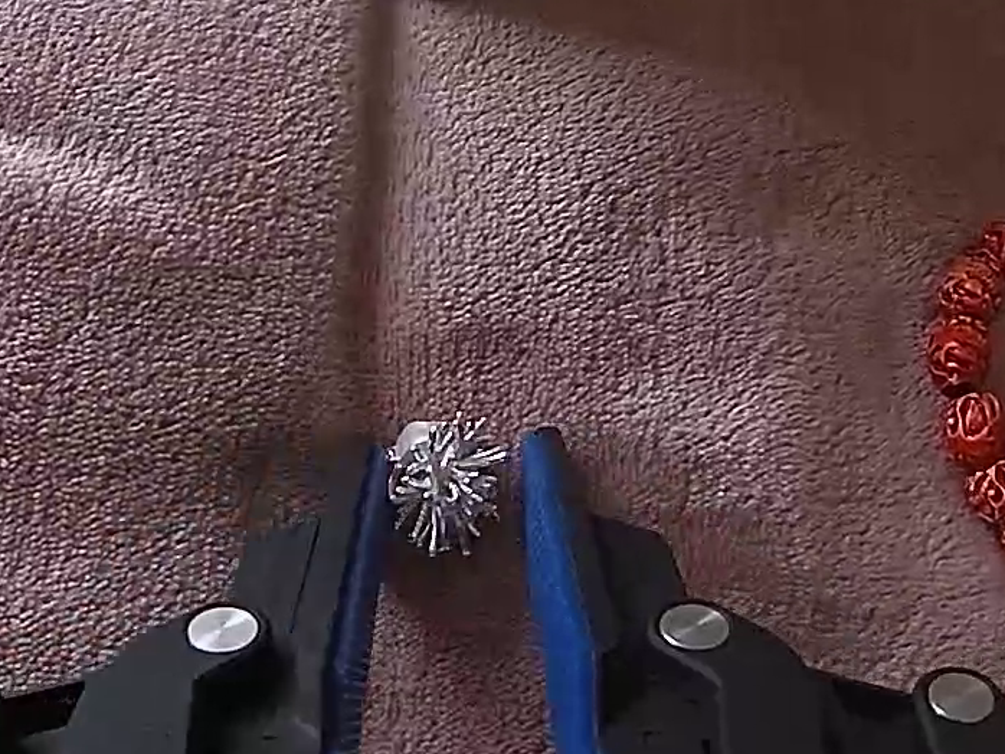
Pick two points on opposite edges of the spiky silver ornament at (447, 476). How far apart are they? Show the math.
True size ≈ 1.9 cm
Edges: (447, 420), (447, 553)
Apparent size = 553 - 420 = 133 px
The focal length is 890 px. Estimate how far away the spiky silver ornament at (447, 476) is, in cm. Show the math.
Distance from the camera = focal length * true size / apparent size = 890 * 1.9 / 133 = 12.7 cm
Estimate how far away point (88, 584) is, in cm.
10.7
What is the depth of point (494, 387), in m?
0.129
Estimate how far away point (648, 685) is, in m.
0.074
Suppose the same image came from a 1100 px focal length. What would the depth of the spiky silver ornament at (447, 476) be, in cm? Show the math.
Distance from the camera = focal length * true size / apparent size = 1100 * 1.9 / 133 = 15.7 cm
